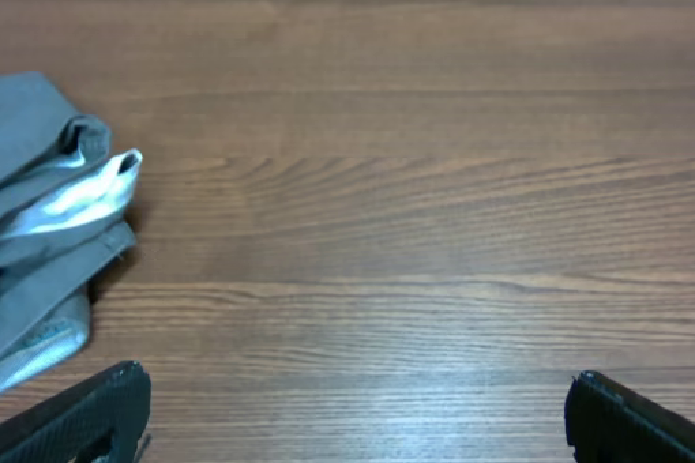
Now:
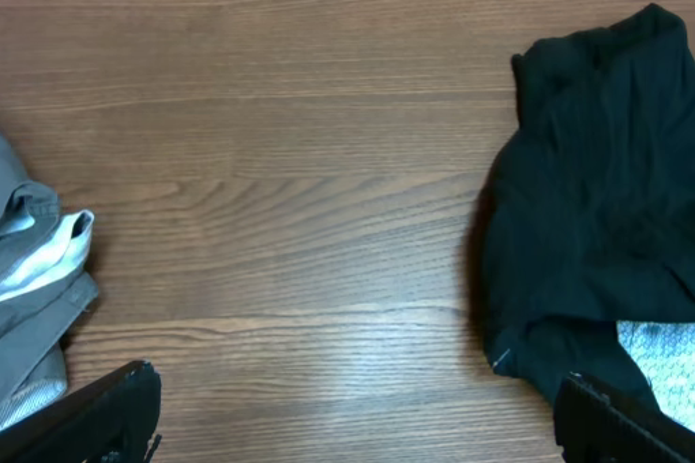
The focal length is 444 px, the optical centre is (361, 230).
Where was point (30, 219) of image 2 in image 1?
[80, 159]
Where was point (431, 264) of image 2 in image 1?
[488, 240]
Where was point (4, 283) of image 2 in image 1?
[44, 210]
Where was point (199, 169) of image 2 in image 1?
[248, 147]
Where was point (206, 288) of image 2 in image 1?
[246, 252]
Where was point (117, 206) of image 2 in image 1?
[165, 176]
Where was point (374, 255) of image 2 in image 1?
[426, 228]
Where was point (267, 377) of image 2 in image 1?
[306, 346]
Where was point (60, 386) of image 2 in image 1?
[81, 338]
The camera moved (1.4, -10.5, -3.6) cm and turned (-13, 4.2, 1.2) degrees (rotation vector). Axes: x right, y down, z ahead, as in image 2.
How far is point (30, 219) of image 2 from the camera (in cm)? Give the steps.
In image 1: (80, 159)
Lens distortion: small
Corrected for the turn = (80, 159) rotated by (13, -4.2, -1.2) degrees = (8, 50)
Disparity in y = 50 − 219 = -169 px
Pixels from centre = 50 − 230 = -180 px
Depth = (focal length × move down − pixels from centre × move ahead) / disparity = (444 × (-10.5) − (-180) × (-3.6)) / (-169) = (-4662 − 648) / (-169) = -5310 / (-169) = 31.4 cm
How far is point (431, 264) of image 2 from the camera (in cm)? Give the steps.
In image 1: (488, 240)
Lens distortion: small
Corrected for the turn = (488, 240) rotated by (13, -4.2, -1.2) degrees = (455, 136)
Disparity in y = 136 − 264 = -128 px
Pixels from centre = 136 − 230 = -94 px
Depth = (focal length × move down − pixels from centre × move ahead) / disparity = (444 × (-10.5) − (-94) × (-3.6)) / (-128) = (-4662 − 338.4) / (-128) = -5000.4 / (-128) = 39.1 cm
